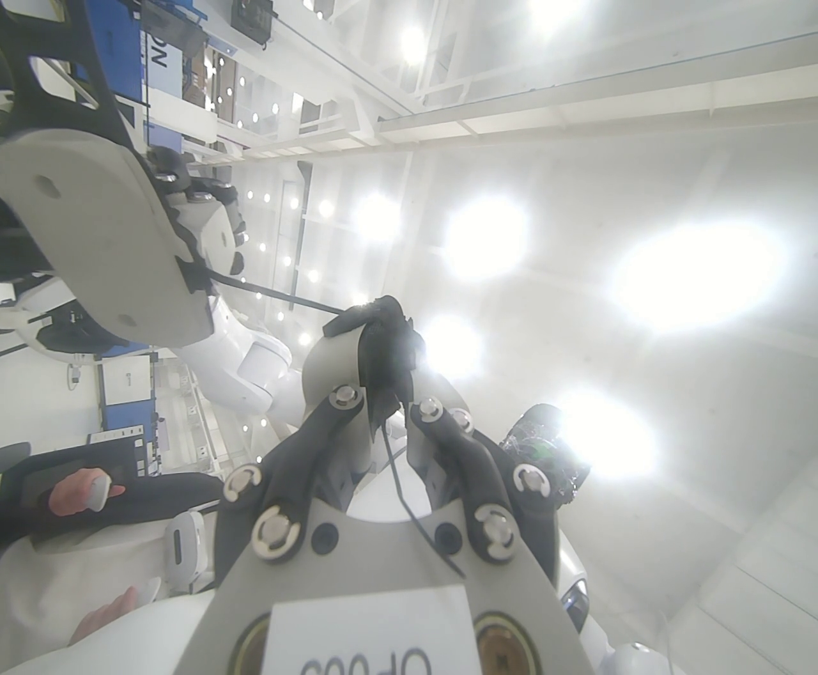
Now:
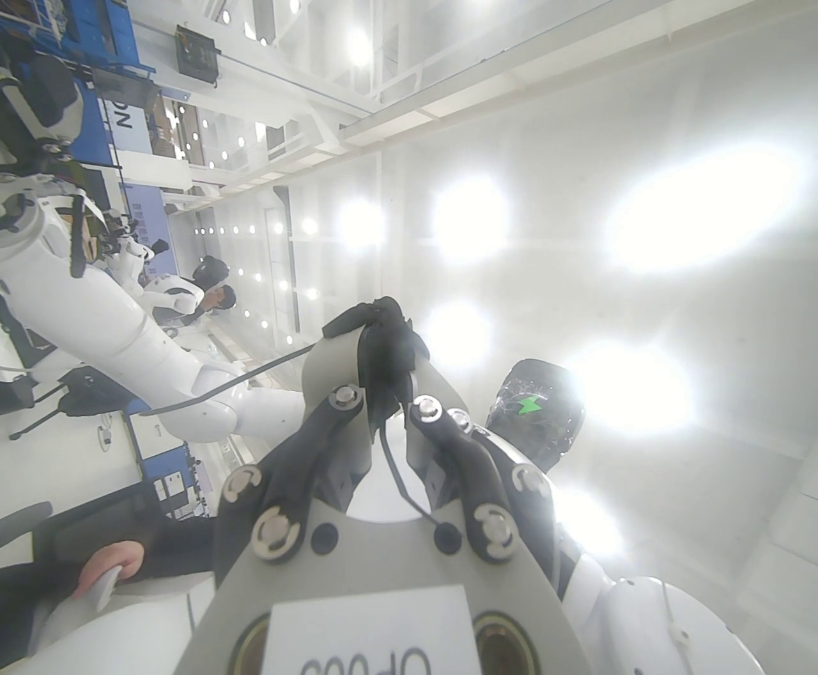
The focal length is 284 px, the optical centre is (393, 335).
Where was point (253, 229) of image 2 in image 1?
[268, 198]
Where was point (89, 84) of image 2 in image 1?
[136, 14]
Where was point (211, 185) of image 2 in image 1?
[235, 144]
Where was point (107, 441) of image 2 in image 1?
[75, 380]
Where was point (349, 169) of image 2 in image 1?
[378, 162]
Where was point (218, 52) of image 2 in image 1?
[275, 16]
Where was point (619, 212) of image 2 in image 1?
[627, 266]
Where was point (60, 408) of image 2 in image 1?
[38, 338]
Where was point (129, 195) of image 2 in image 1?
[150, 135]
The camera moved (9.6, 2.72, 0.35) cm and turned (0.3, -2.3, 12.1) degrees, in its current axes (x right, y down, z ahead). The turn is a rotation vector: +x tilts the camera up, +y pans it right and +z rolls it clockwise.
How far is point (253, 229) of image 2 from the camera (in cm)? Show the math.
In image 1: (268, 198)
Lens distortion: small
Corrected for the turn = (268, 198) rotated by (-0.3, 2.3, -12.1) degrees = (257, 230)
Disparity in x = 257 - 253 = 4 px, too small to triangulate
Depth by eye ≈ 701.7 cm
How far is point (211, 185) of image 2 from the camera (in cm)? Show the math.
In image 1: (235, 144)
Lens distortion: small
Corrected for the turn = (235, 144) rotated by (-0.3, 2.3, -12.1) degrees = (215, 186)
Disparity in x = 215 - 211 = 4 px, too small to triangulate
Depth by eye ≈ 638.6 cm
